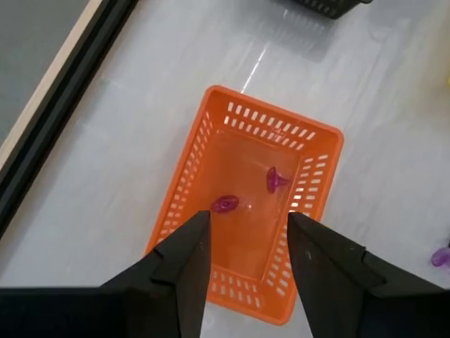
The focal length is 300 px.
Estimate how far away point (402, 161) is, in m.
0.294
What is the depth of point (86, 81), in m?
0.285
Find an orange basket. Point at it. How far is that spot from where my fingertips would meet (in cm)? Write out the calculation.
Where the fingertips would meet: pixel (251, 225), depth ≈ 11.0 cm
Orange basket: pixel (247, 211), depth ≈ 27.8 cm
Forward = object depth - fingertip depth = 27.8 - 11.0 = 16.8 cm
Right of the fingertips ≈ 1.3 cm
Down from the fingertips ≈ 1.7 cm
Straight-line distance = √(forward² + right² + down²) = √(16.8² + 1.3² + 1.7²) = 16.9 cm
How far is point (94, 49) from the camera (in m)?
0.279
